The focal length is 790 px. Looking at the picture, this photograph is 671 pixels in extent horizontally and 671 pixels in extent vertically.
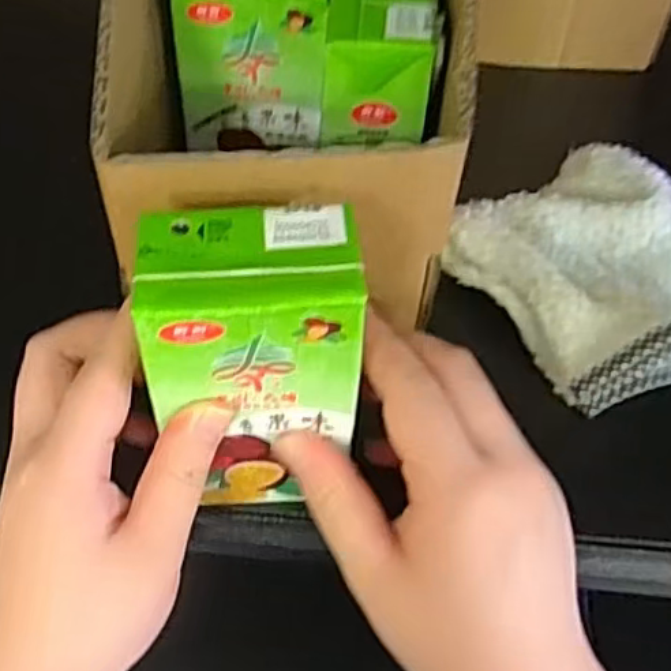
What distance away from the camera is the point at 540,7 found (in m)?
0.437

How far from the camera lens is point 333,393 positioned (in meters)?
0.244

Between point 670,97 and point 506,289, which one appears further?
point 670,97

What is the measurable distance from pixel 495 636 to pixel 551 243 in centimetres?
16.5

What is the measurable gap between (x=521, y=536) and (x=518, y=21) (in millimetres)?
305

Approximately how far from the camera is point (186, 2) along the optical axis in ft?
1.033

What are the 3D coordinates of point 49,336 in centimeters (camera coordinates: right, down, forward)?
(-9.6, 0.1, 25.5)

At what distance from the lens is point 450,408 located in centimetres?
24.9

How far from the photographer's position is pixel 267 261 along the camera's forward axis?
0.222 metres

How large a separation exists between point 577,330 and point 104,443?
0.179 meters

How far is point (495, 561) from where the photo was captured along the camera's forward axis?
0.236 metres

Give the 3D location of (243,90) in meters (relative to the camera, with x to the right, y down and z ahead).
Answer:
(-0.042, -0.107, 0.349)

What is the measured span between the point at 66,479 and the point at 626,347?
200 millimetres

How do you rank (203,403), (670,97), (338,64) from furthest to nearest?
1. (670,97)
2. (338,64)
3. (203,403)

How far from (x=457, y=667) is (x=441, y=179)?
0.500 ft

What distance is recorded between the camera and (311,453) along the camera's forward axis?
0.832 ft

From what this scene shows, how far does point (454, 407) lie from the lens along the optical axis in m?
0.250

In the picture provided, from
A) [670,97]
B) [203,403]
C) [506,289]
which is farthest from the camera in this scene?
[670,97]

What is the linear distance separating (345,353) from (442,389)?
0.132 feet

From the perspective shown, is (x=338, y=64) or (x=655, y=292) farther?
(x=655, y=292)

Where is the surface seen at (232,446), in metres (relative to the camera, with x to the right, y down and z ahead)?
(-0.036, 0.038, 0.267)

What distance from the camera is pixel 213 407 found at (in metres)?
0.241
